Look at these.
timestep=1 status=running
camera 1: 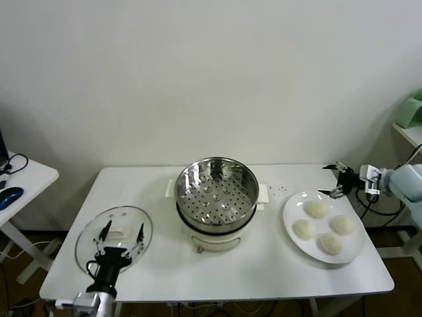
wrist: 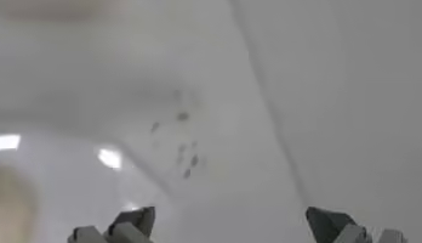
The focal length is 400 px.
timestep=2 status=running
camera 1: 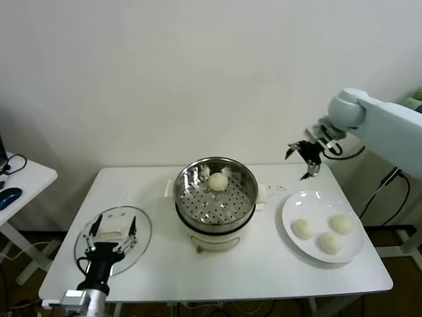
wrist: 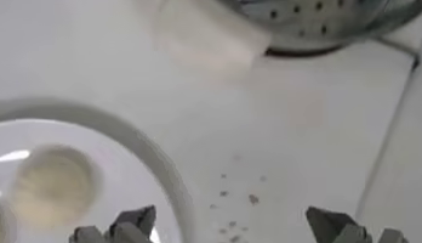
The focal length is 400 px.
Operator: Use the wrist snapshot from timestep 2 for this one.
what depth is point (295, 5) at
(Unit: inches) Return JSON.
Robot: {"answer_in": 14.1}
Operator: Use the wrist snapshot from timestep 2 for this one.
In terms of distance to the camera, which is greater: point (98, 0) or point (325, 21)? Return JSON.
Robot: {"answer": "point (98, 0)"}
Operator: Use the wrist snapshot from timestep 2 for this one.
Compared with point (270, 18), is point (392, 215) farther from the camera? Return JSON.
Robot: {"answer": true}
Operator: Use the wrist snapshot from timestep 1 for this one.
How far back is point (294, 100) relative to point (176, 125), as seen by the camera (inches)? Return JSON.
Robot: {"answer_in": 3.9}
